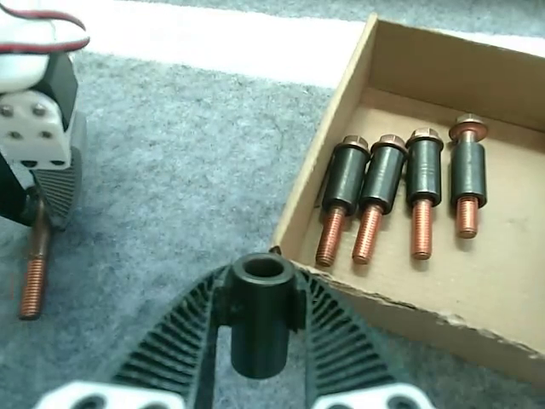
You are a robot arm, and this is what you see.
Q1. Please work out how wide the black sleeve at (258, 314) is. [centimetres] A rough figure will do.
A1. 2 cm or so.

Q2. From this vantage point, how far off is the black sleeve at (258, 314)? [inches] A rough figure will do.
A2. Somewhere near 4 in.

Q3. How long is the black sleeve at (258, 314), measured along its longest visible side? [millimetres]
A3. Looks like 39 mm.

